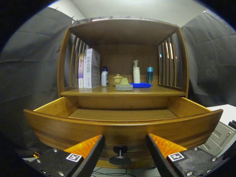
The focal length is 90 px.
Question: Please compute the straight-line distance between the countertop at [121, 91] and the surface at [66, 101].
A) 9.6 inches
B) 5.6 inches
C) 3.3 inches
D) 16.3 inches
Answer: A)

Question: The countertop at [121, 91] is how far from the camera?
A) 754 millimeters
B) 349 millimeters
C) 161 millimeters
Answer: B)

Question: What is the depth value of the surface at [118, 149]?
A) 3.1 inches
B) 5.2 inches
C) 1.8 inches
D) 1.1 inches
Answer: B)

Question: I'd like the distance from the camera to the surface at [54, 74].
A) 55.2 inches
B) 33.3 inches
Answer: B)

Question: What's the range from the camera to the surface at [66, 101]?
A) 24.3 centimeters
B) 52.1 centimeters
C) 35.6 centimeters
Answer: C)

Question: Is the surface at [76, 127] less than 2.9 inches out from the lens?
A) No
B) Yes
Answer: A)

